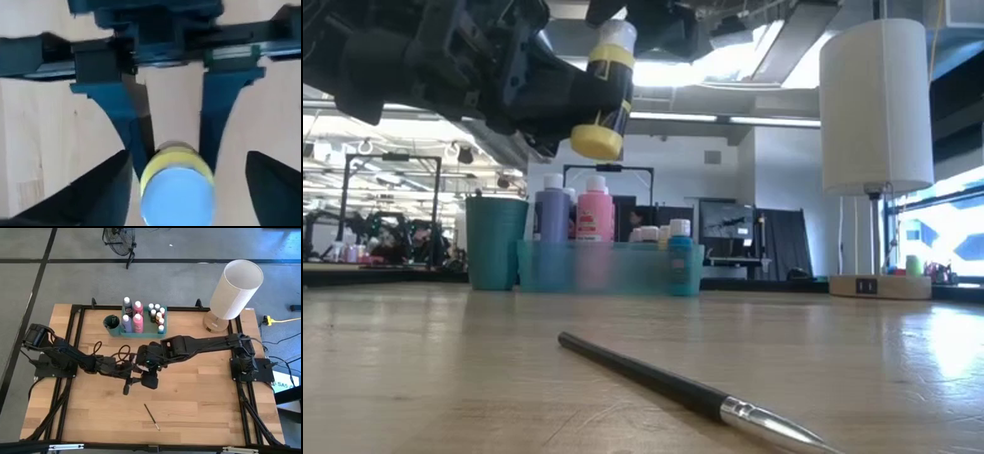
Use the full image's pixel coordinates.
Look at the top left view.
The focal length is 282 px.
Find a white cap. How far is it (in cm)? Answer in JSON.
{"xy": [177, 203], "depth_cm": 9.7}
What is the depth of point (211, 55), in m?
0.139
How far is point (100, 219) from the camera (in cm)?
7.0
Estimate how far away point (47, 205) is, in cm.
6.3
